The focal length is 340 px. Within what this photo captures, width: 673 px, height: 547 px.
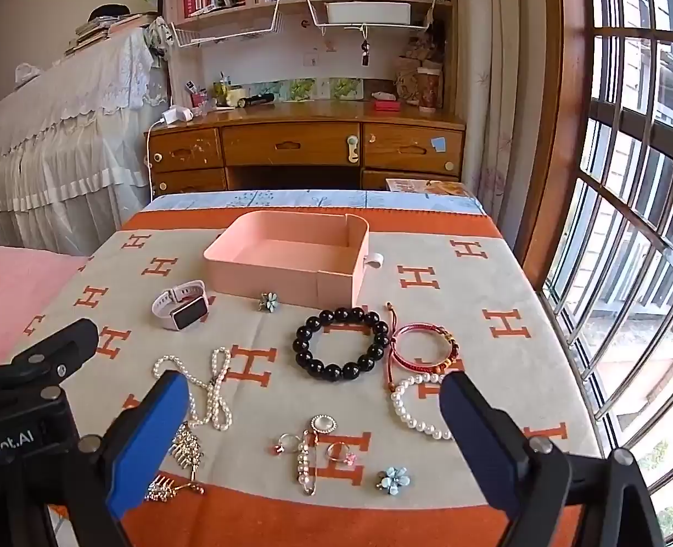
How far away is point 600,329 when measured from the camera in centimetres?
67.7

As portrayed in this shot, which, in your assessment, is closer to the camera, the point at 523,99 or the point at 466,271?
the point at 466,271

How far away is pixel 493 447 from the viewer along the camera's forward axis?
7.3cm

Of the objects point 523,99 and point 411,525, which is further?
point 523,99

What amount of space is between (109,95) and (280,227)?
125.3cm

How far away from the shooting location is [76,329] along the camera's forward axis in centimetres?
11.4

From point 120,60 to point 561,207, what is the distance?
5.622 ft

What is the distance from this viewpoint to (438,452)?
0.22 metres

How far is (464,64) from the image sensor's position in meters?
0.88

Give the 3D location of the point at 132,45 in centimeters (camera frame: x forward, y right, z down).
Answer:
(97.9, -84.1, -98.1)

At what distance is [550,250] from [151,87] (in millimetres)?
1643

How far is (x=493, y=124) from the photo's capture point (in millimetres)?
910

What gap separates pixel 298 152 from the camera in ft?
3.58

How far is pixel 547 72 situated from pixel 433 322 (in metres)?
0.79

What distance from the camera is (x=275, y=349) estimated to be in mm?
309

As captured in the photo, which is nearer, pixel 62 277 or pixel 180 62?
pixel 62 277

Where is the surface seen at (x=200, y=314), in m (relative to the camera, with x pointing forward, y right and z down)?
(0.342, -0.147, 0.044)
